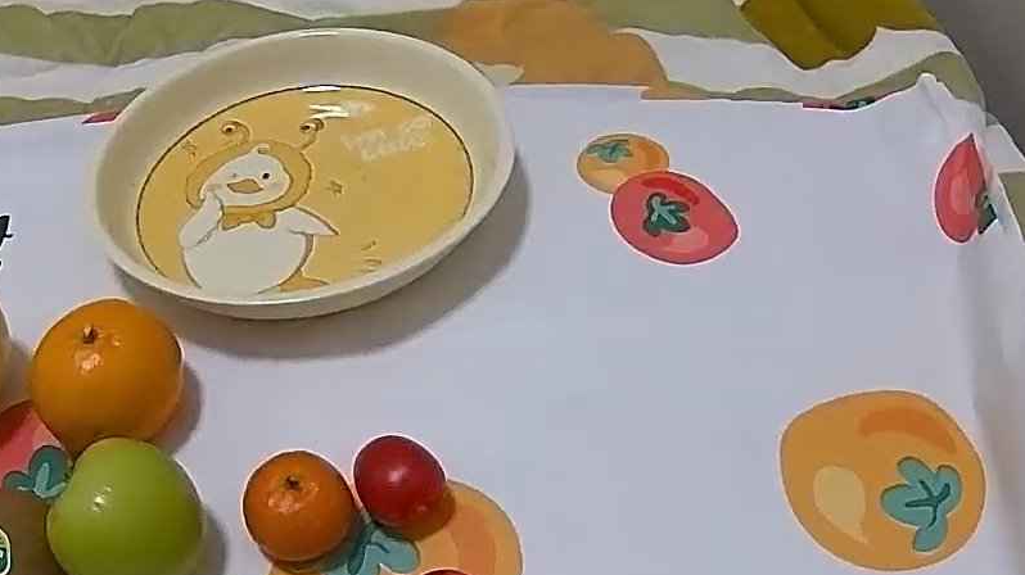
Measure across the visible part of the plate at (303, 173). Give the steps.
True size ≈ 19.5 cm
Edges: (93, 216), (510, 132)
Size in the image = √((510 - 93)² + (216 - 132)²) = 425 px
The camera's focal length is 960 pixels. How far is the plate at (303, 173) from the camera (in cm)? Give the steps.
Distance from the camera = focal length × true size / size in the image = 960 × 19.5 / 425 = 44.0 cm
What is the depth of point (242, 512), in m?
0.332
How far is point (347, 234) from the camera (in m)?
0.425
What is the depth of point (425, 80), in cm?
47.1
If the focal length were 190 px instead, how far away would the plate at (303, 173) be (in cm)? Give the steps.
Distance from the camera = focal length × true size / size in the image = 190 × 19.5 / 425 = 8.7 cm
